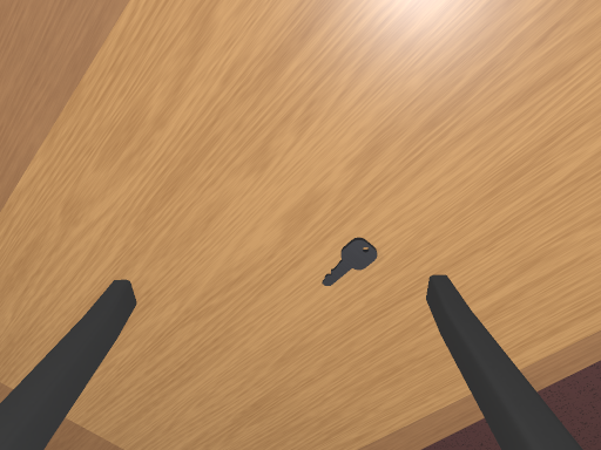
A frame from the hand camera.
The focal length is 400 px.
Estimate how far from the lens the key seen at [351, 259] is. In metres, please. The estimated depth of the key seen at [351, 259] from the camera is 0.249 metres.
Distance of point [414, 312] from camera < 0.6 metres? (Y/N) Y
